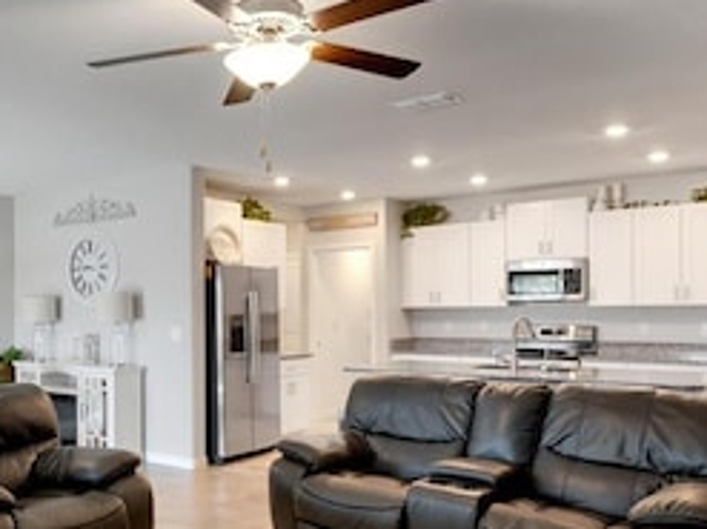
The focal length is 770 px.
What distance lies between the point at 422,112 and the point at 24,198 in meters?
4.64

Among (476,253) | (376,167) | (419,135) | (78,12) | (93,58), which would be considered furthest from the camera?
(476,253)

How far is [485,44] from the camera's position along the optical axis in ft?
12.7

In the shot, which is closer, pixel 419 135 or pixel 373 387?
pixel 373 387

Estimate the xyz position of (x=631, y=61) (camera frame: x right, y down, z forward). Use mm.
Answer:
(1321, -1002, 4281)

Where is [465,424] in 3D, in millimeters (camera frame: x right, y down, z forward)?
(553, 868, 4269)

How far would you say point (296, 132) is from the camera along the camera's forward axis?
18.0 feet

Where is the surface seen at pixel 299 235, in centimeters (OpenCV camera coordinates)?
(-71, -32, 913)

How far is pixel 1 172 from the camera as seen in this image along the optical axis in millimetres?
6398

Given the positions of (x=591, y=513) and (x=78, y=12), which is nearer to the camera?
(x=78, y=12)

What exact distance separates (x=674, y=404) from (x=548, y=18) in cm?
185

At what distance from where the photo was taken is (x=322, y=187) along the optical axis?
309 inches

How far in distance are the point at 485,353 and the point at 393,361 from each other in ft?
3.76

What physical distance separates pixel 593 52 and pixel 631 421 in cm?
178

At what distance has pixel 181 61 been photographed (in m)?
3.74

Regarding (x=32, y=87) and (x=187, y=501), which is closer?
(x=32, y=87)

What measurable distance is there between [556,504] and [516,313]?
4677 millimetres

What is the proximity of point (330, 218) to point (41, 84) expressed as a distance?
5245mm

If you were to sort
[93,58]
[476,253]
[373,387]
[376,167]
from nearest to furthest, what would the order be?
[93,58], [373,387], [376,167], [476,253]

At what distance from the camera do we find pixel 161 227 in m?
6.50

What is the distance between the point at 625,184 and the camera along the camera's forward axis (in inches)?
312

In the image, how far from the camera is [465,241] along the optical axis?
8.25 m

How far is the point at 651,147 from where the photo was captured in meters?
6.51
